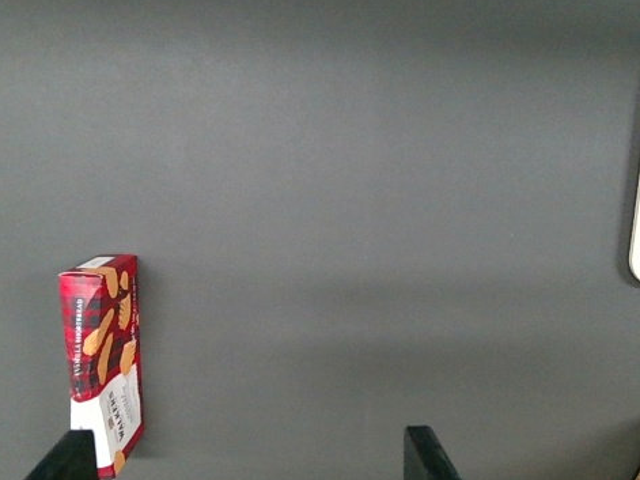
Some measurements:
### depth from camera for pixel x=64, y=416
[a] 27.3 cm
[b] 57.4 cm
b

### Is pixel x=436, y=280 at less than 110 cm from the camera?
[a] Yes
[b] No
a

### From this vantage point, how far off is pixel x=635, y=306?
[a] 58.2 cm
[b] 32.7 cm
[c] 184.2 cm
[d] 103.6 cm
a

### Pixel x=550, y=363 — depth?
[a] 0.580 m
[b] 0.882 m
a

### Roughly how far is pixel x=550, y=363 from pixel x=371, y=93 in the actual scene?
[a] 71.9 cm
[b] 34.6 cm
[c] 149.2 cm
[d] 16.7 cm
b

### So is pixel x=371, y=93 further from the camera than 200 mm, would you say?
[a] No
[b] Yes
b

